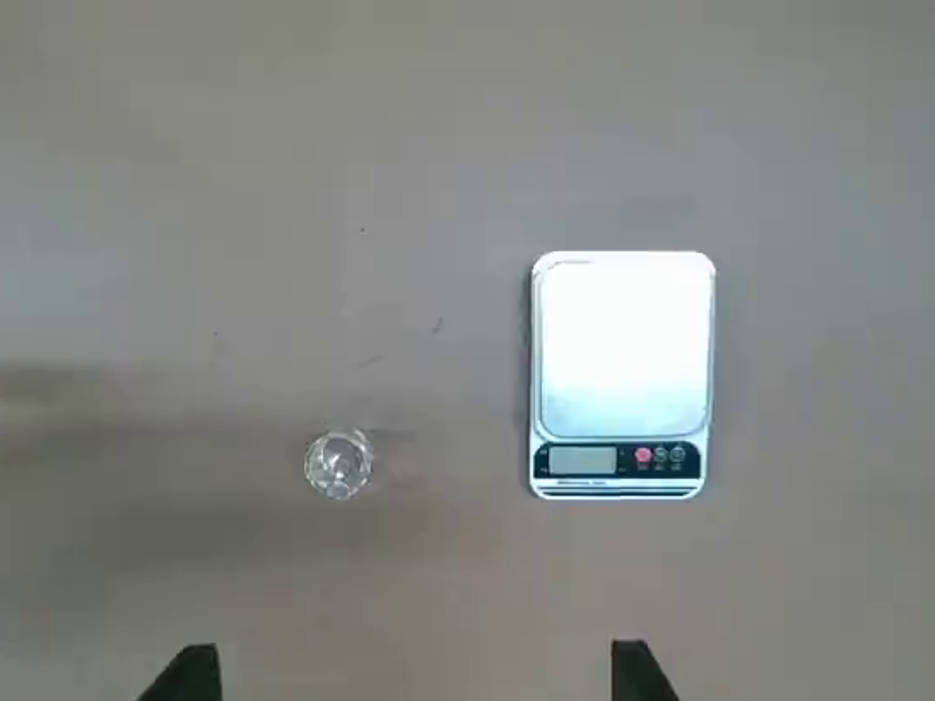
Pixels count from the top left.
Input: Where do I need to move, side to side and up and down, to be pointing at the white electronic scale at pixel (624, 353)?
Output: Right: 13.9 centimetres and up: 5.9 centimetres
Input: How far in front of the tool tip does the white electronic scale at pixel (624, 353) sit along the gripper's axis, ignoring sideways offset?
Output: 38.0 centimetres
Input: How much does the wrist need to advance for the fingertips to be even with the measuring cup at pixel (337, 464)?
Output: 41.2 centimetres
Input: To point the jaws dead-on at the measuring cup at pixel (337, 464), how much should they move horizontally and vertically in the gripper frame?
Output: Left: 9.7 centimetres and down: 3.7 centimetres
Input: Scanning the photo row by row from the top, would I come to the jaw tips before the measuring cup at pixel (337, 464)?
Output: No
